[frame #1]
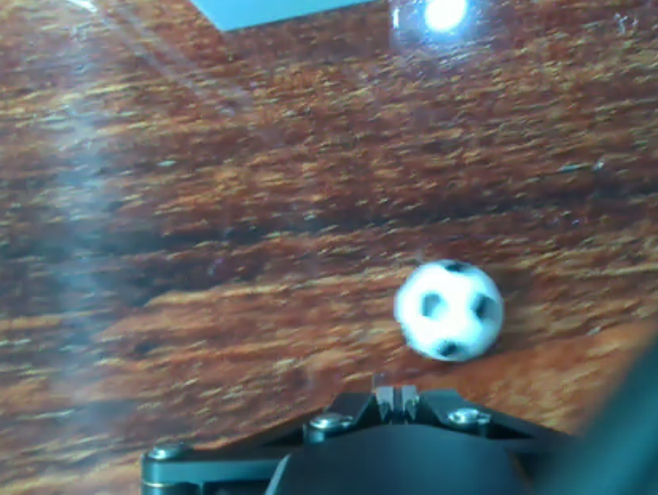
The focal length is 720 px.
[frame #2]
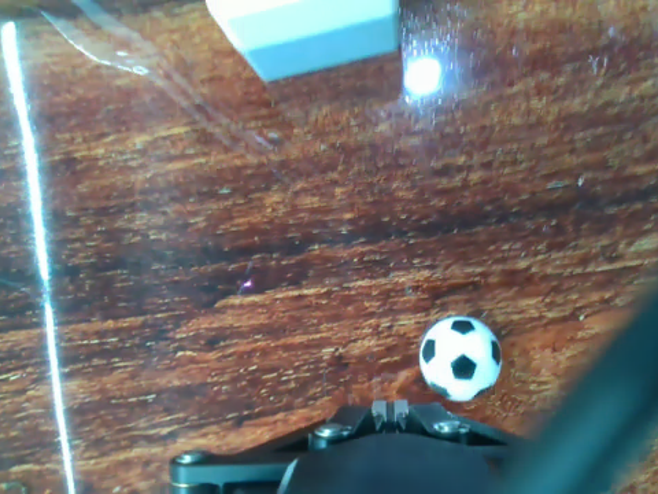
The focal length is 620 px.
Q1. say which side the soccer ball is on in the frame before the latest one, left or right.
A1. right

